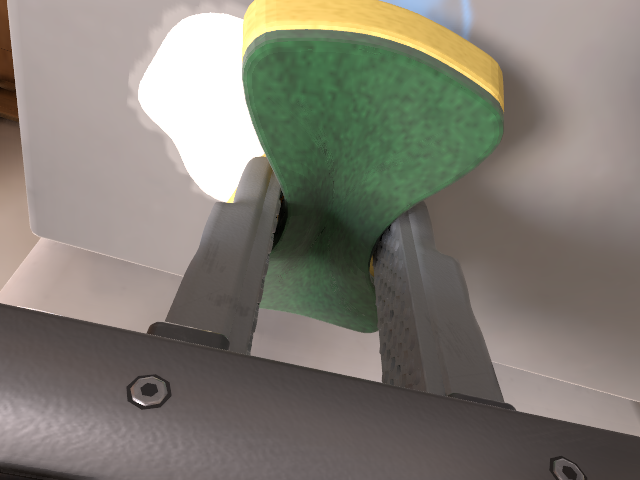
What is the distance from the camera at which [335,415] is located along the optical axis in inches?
2.43

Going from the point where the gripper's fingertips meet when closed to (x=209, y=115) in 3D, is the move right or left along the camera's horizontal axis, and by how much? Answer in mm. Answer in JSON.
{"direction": "left", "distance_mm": 45}

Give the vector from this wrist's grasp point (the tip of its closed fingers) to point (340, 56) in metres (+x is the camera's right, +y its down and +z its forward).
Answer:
(0.001, -0.028, -0.043)

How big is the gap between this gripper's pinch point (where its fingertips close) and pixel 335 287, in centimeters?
2.7

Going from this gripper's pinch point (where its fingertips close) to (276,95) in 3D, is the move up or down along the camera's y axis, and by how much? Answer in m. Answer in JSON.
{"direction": "up", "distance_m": 0.021}

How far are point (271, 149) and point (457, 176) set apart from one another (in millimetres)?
44

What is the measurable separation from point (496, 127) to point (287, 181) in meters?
0.05

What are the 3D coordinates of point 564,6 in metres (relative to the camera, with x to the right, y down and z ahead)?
(0.074, -0.071, 0.160)

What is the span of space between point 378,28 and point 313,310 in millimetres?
95

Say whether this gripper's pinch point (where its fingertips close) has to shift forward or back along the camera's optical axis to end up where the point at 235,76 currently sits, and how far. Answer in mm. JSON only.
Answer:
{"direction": "forward", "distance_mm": 33}

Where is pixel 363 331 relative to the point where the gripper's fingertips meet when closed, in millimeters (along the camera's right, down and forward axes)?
(11, 41, 25)

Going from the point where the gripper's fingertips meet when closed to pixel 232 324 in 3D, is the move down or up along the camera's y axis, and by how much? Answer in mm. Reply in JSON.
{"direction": "down", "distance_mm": 24}

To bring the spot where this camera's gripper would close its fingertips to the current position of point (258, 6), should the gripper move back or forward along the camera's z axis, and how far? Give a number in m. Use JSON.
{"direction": "back", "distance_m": 0.030}

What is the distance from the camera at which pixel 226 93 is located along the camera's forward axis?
7.51 inches

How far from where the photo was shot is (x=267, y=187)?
12.9 centimetres

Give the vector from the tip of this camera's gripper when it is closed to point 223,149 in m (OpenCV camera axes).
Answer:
(-0.042, -0.026, 0.057)

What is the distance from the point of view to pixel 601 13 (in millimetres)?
160

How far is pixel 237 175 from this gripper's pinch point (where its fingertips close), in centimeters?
7.8

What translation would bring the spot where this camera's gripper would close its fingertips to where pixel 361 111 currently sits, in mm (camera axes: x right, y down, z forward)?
(6, -19, -34)

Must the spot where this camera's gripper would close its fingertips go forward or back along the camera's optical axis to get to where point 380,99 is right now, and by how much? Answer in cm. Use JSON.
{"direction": "back", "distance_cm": 3.7}
